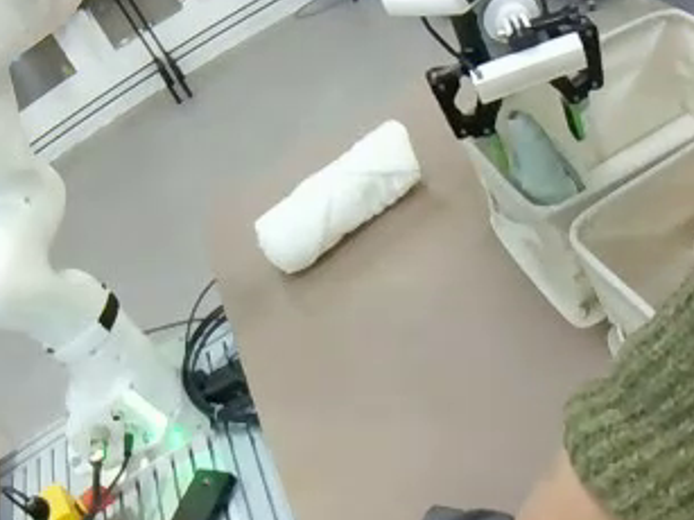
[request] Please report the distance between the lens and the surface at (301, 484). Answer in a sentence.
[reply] The surface at (301, 484) is at a depth of 740 mm.
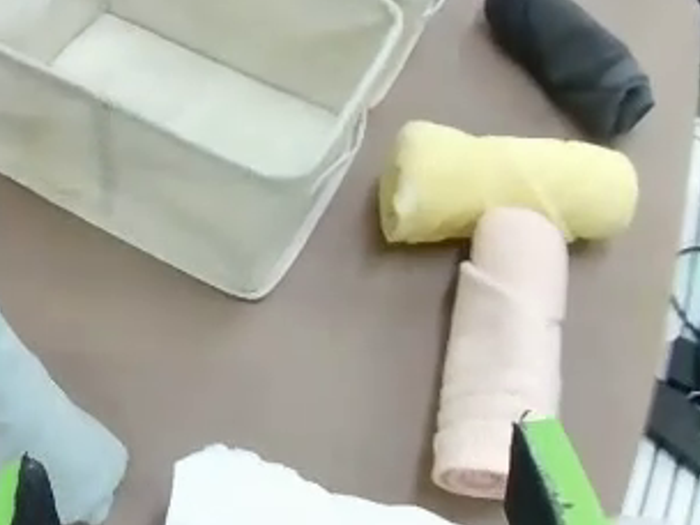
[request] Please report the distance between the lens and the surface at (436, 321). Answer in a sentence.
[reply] The surface at (436, 321) is at a depth of 646 mm.
